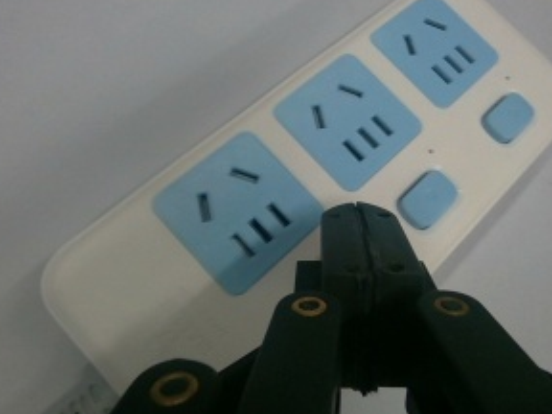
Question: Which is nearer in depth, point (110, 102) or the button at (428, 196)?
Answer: button at (428, 196)

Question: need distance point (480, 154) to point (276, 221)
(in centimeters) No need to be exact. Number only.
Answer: 7

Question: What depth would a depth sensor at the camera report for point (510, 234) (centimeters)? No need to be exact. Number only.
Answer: 15

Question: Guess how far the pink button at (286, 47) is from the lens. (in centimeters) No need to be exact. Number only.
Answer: No pink button in this image

